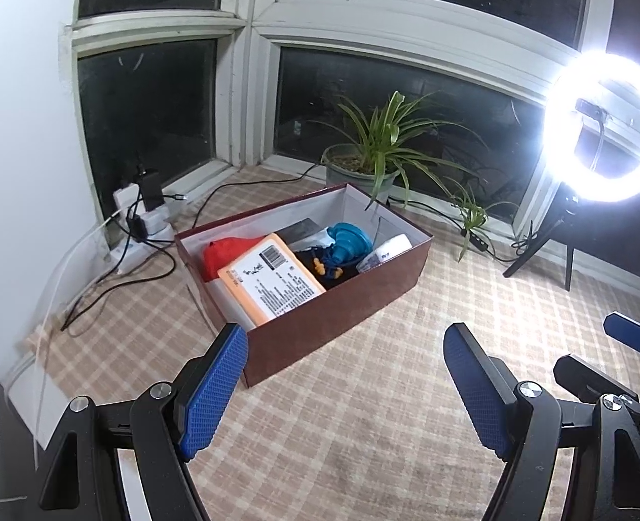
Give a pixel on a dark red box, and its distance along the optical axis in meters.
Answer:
[347, 307], 0.370 meters

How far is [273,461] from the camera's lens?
0.270 m

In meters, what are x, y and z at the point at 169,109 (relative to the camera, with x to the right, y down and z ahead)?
(-0.307, -0.294, 0.519)

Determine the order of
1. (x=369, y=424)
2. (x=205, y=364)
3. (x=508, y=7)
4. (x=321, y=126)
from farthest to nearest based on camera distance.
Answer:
(x=321, y=126), (x=508, y=7), (x=369, y=424), (x=205, y=364)

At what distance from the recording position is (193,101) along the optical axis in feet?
1.891

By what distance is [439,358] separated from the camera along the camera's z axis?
0.384 m

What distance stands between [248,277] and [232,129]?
1.590ft

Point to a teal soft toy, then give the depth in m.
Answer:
(349, 243), 0.421 m

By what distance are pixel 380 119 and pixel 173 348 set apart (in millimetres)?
496

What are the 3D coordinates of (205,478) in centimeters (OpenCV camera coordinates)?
(-12.0, 22.0, 24.4)

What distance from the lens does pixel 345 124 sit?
664mm

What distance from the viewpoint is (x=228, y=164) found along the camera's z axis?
0.732 metres

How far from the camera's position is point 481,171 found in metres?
0.600

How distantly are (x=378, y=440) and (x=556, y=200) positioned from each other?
583 millimetres

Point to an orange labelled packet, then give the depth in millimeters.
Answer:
[271, 278], 343 millimeters

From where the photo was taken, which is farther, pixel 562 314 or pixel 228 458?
pixel 562 314

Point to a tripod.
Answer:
[605, 134]

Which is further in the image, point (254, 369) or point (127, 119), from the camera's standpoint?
point (127, 119)

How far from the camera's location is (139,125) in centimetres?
46.7

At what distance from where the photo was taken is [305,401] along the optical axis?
330 mm

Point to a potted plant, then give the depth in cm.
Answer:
[377,159], 47.2 cm

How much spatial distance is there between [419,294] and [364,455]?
0.890 feet
